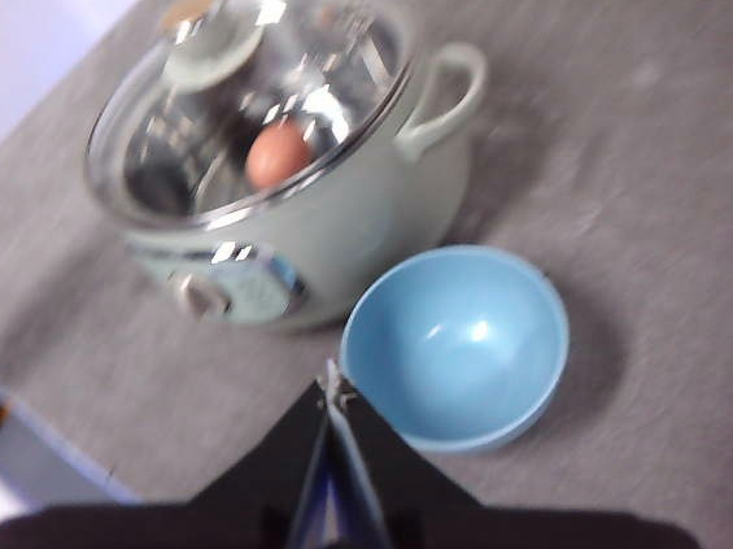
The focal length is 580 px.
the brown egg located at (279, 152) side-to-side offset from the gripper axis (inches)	left 1.4
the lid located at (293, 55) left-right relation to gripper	left
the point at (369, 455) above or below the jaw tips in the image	below
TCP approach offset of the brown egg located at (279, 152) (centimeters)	30.3
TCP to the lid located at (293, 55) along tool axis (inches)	14.7
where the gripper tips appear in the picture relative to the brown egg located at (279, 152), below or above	below
